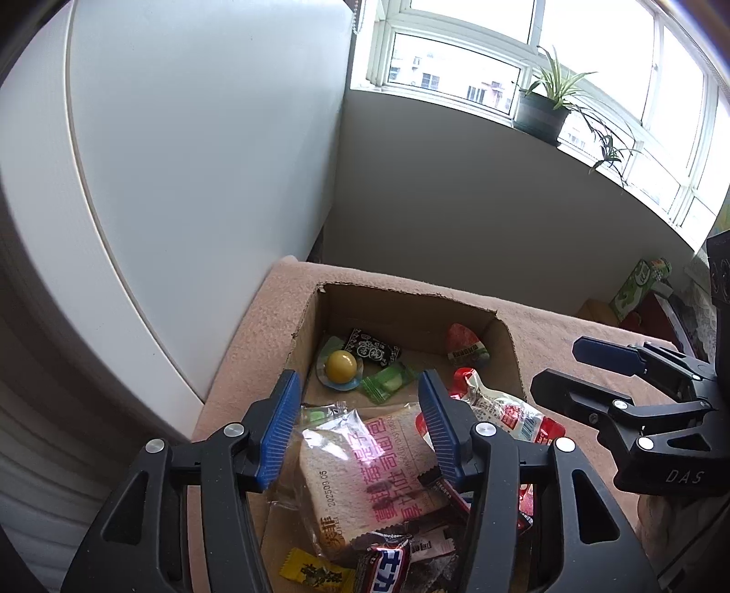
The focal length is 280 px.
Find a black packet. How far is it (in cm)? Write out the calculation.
Pixel: (372, 349)
Endpoints: (347, 338), (395, 360)
Size in the image = sqrt((395 - 347)^2 + (360 - 338)^2) = 53 px
True size: about 4.7 cm
Depth = focal length * true size / size in the image = 280 * 4.7 / 53 = 24.8 cm
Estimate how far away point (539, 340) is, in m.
0.292
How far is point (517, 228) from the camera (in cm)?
67.9
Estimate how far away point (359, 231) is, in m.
0.766
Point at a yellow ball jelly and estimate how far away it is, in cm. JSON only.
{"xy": [341, 365], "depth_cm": 21.9}
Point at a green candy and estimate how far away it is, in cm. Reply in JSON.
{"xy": [388, 383], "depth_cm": 22.6}
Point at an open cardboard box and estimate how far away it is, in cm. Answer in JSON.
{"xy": [411, 299], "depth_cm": 23.2}
